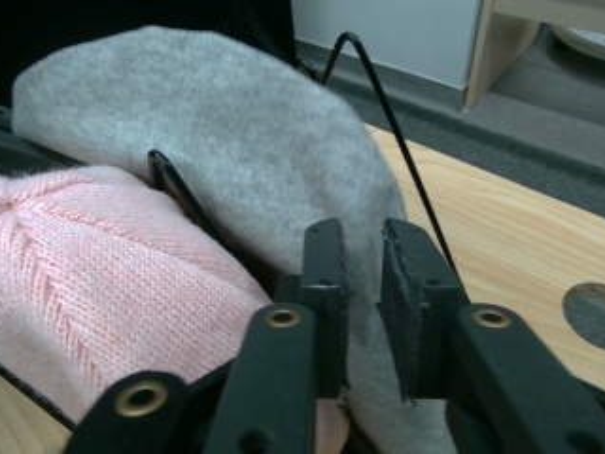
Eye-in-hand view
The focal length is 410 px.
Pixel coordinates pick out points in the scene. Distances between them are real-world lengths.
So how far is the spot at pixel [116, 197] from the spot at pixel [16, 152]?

about 96 millimetres

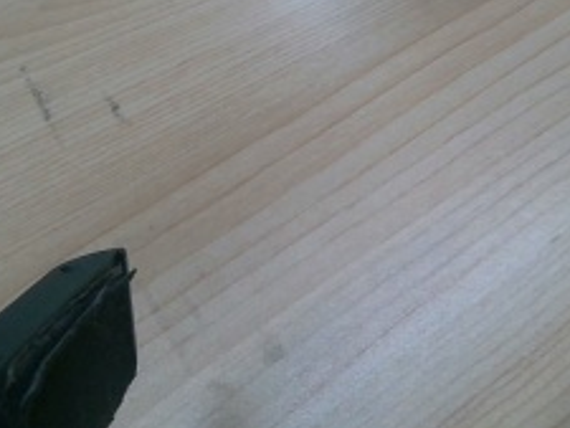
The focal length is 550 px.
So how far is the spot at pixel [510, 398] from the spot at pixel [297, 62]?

about 129 millimetres

